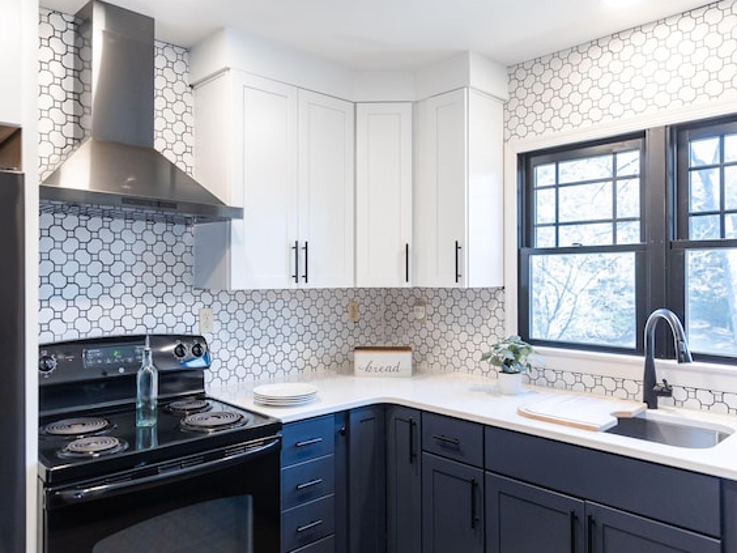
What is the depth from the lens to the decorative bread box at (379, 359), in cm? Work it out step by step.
Edge pixels: (353, 361), (412, 361)
Actual size across the view ≈ 32.4 cm
Apparent size = 412 − 353 = 59 px
Focal length ≈ 530 px
Distance from the camera = focal length × actual size ÷ apparent size = 530 × 32.4 ÷ 59 = 291.1 cm
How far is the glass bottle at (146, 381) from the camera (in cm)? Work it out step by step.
Edge pixels: (148, 336), (146, 427)
Actual size across the view ≈ 35.0 cm
Apparent size = √((148 − 146)² + (427 − 336)²) = 91 px
Distance from the camera = focal length × actual size ÷ apparent size = 530 × 35.0 ÷ 91 = 203.8 cm
